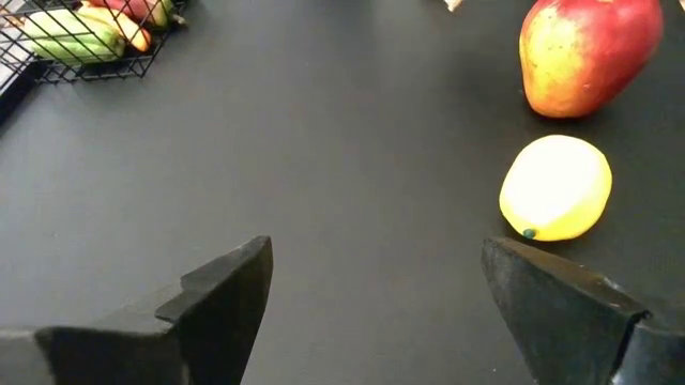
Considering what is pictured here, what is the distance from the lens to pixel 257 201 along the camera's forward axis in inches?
10.68

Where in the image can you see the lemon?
(557,187)

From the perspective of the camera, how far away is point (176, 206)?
284mm

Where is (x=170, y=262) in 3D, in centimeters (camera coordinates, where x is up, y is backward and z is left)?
(-4.9, -25.5, 12.9)

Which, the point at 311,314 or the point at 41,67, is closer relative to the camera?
the point at 311,314

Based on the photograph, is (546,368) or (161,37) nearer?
(546,368)

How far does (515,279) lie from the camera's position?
88 mm

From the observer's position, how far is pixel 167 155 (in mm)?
319

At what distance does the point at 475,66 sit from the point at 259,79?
0.210m

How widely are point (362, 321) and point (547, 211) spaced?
12.1 centimetres

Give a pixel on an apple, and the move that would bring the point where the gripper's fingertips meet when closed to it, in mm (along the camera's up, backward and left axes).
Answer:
[588,52], offset (104, -95, -134)

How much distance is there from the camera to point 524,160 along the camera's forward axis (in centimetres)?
20.2

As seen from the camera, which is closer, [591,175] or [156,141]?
[591,175]

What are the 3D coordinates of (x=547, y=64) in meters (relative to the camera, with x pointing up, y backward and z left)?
(0.085, -0.221, -0.130)

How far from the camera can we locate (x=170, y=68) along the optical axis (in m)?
0.397

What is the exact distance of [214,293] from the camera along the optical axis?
0.071 m

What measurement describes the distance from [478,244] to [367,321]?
0.281 ft

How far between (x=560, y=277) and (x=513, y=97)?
0.248m

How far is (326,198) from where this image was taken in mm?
261
